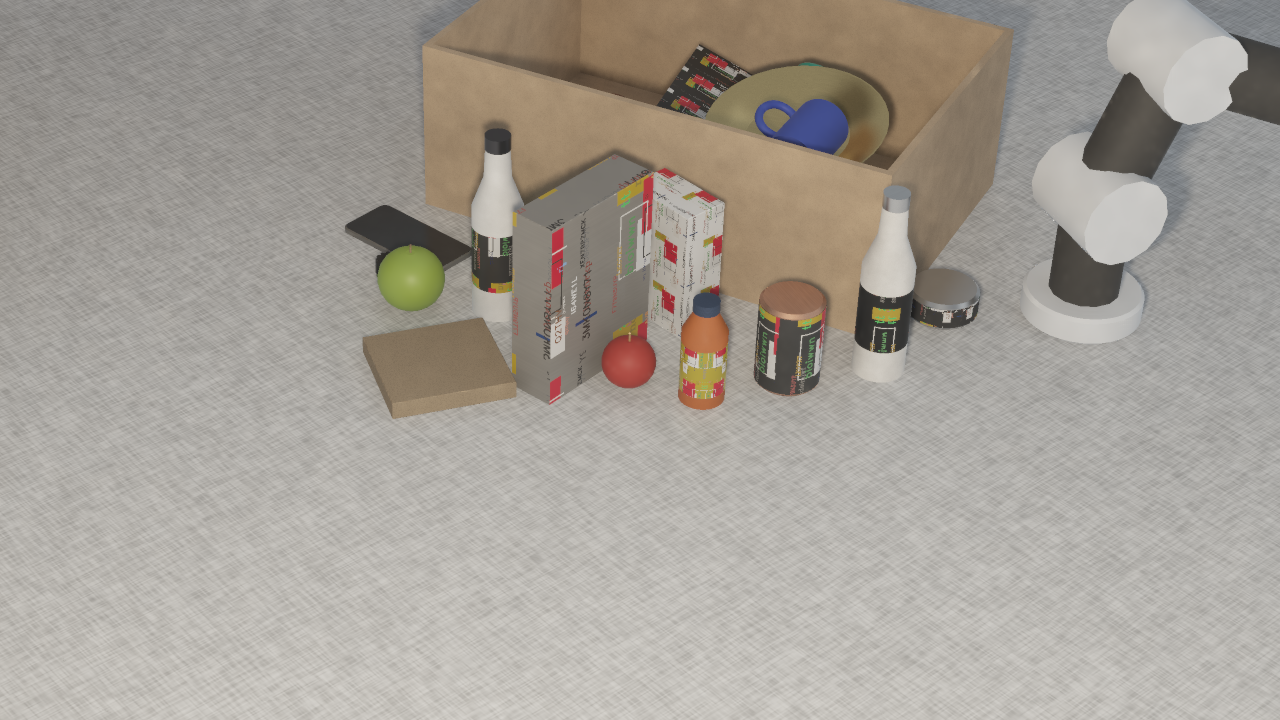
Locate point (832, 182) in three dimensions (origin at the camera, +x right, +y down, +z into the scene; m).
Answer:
(0.215, -0.198, 2.687)

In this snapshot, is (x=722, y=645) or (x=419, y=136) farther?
(x=419, y=136)

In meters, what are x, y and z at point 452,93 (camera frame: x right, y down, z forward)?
(-0.224, -0.318, 2.873)

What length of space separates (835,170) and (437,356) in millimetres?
489

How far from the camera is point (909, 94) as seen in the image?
9.994 ft

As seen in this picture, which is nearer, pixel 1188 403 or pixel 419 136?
pixel 1188 403

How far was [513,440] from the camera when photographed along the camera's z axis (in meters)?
2.594

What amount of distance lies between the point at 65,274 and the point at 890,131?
104.7 cm

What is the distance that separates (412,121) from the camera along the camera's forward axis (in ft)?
10.331

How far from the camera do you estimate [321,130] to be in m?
3.122

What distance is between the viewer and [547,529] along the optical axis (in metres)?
2.473

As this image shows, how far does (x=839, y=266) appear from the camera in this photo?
2.742 meters

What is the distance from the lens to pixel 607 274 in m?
2.633

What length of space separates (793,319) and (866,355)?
12.2 centimetres

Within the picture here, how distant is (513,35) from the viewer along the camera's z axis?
10.005ft

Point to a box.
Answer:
(682, 249)

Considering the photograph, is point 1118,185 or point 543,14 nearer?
point 1118,185

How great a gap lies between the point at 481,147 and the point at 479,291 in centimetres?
22.2
